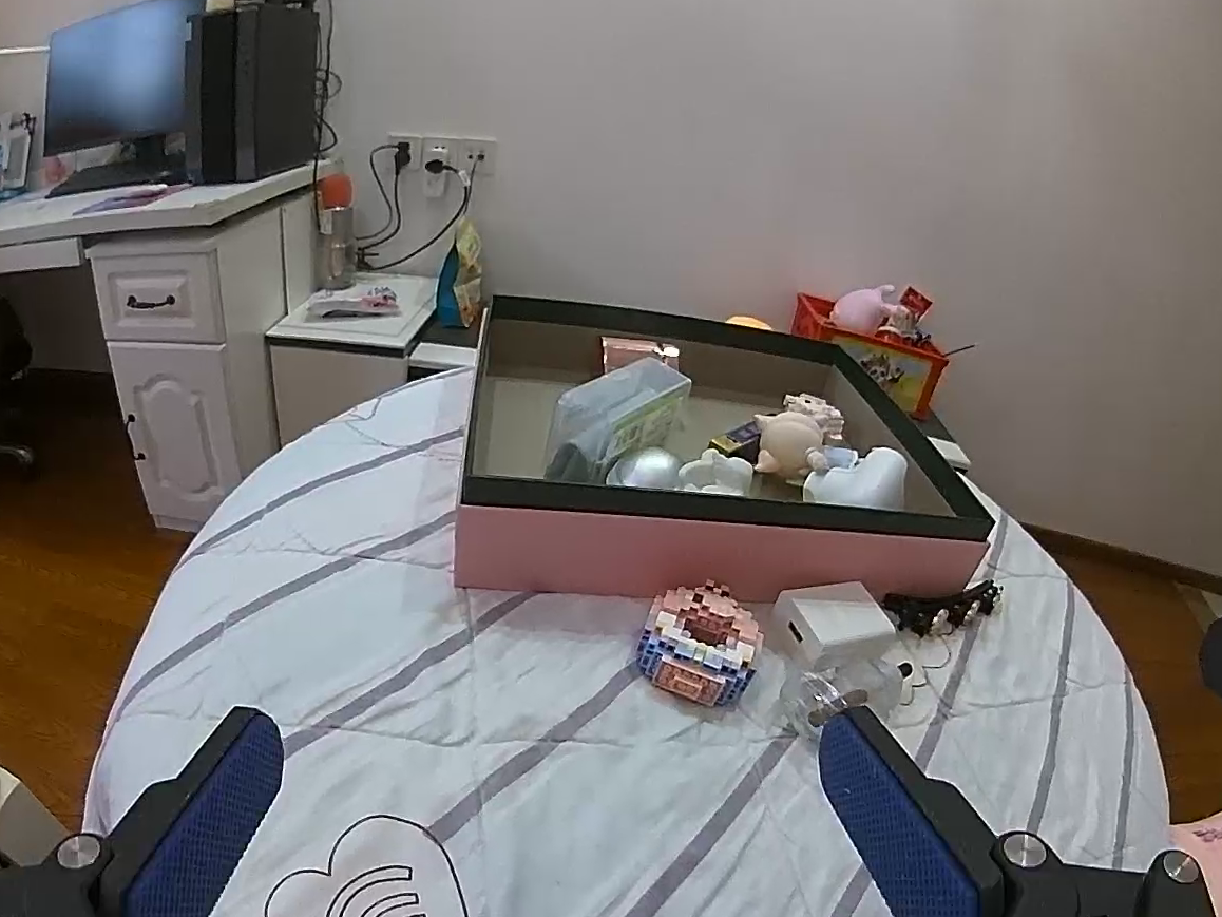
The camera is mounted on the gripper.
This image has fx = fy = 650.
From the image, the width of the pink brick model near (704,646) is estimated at 49 millimeters.
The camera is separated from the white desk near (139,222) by 878 millimeters.
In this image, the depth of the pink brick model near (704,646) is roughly 257 millimeters.
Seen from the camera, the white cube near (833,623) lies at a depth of 275 millimeters.
